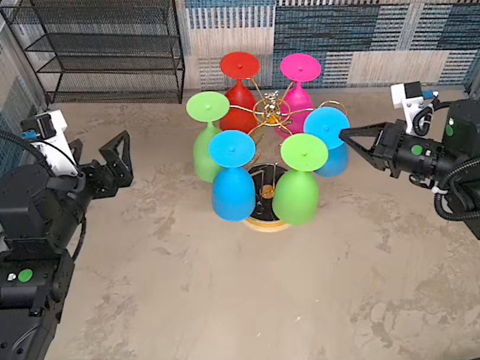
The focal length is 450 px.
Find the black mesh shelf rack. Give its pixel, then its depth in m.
(101, 36), 1.130 m
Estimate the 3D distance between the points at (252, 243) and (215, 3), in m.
0.55
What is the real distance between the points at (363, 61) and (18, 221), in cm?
95.4
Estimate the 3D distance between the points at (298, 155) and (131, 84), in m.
0.68
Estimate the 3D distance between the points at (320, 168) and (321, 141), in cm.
5.0
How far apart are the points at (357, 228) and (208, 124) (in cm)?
41.9
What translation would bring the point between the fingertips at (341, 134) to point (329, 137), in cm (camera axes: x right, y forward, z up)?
-2.1, -0.3, -0.5
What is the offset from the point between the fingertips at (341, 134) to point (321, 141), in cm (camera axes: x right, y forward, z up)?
-3.7, -1.8, -1.3
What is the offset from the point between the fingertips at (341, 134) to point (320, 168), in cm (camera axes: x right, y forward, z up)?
-4.4, -4.7, -5.3
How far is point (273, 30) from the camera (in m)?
1.12
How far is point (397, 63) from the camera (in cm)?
121.6
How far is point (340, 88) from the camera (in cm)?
128.3
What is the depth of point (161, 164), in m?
1.09
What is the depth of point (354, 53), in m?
1.18
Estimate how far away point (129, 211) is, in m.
1.00
